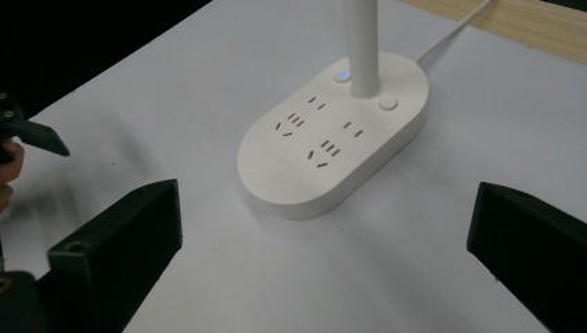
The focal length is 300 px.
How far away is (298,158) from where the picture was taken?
0.236 meters

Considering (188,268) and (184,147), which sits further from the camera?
(184,147)

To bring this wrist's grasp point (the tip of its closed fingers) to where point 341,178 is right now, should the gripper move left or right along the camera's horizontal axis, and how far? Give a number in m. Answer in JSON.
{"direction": "right", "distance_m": 0.026}

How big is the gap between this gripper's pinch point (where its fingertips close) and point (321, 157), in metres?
0.120

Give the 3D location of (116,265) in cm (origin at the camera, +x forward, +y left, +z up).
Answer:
(6.4, 3.8, -2.1)

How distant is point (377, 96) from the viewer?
249mm

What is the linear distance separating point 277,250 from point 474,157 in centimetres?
16.9

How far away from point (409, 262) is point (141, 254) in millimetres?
182

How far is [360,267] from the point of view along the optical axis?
0.694 ft

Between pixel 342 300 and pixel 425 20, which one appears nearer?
pixel 342 300

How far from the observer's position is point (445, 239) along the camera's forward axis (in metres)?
0.207

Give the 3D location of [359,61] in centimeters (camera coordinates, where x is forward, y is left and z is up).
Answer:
(22.2, -4.9, 7.7)

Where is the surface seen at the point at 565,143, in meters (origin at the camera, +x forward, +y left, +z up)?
(0.219, -0.200, 0.017)

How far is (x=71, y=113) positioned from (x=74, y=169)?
109 millimetres

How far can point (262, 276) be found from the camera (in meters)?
0.226

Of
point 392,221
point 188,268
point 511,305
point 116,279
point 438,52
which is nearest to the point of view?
point 116,279

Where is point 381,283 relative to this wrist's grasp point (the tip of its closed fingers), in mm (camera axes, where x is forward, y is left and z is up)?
(90, -51, -73)

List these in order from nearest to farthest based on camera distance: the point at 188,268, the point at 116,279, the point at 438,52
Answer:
the point at 116,279 < the point at 188,268 < the point at 438,52

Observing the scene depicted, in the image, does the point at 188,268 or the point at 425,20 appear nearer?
the point at 188,268

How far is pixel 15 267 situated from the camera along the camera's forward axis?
28.9cm

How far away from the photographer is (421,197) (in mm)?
227

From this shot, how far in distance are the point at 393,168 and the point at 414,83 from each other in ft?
0.236

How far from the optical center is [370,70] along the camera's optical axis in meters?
0.229

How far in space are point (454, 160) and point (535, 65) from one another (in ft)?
0.403

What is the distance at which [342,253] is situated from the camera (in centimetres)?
22.0

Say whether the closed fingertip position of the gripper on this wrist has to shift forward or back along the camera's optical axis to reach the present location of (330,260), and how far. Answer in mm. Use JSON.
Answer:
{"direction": "forward", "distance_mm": 107}

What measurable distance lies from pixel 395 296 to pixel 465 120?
0.157 meters
